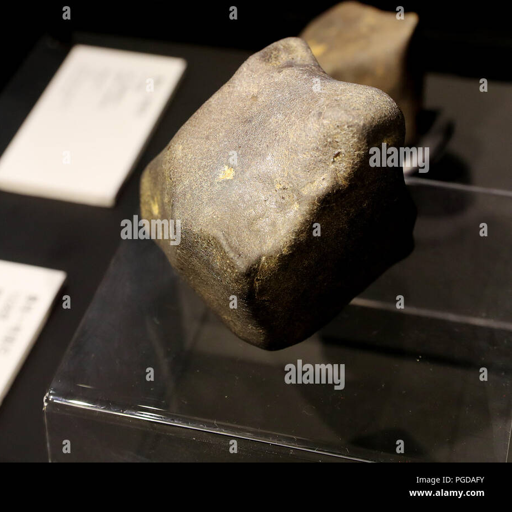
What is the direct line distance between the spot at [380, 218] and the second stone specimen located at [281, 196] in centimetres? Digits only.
4.7

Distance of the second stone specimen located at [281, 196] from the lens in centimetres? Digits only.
47.3

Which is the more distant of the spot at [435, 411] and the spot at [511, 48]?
spot at [511, 48]

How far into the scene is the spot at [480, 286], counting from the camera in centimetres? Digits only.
56.4

